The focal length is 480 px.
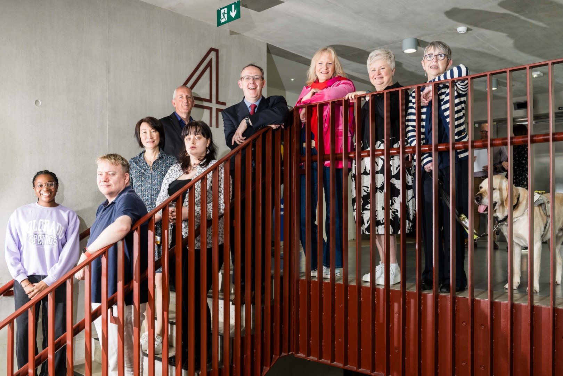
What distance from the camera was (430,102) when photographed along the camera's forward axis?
272 cm

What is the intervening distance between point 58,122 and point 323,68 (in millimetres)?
2387

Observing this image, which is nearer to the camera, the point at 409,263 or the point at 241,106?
the point at 241,106

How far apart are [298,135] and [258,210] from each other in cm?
58

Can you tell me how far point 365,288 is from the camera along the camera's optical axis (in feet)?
9.21

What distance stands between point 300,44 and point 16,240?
3983 mm

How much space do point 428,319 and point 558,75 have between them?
6133mm

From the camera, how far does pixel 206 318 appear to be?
8.61 feet

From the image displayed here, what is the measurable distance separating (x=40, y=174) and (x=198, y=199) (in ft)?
5.42

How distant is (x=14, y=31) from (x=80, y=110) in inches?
30.7

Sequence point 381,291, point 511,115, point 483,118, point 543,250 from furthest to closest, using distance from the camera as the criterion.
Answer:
point 483,118, point 543,250, point 381,291, point 511,115

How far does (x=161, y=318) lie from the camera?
2586mm

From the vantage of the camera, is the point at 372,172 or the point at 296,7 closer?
the point at 372,172

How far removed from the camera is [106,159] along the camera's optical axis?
2.56m

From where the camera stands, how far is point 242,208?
2.95 meters

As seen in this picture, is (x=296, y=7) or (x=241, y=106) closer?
(x=241, y=106)

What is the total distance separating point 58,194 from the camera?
13.4 feet

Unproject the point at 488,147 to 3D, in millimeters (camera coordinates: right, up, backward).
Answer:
(1032, 204, -2379)

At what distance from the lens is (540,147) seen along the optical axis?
8.93 meters

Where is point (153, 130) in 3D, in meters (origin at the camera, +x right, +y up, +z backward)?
(-0.98, 0.44, -3.63)

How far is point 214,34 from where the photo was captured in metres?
5.38

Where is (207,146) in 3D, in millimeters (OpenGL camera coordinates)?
(-453, 252, -2908)

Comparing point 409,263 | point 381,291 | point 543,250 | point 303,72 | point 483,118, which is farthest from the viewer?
point 483,118
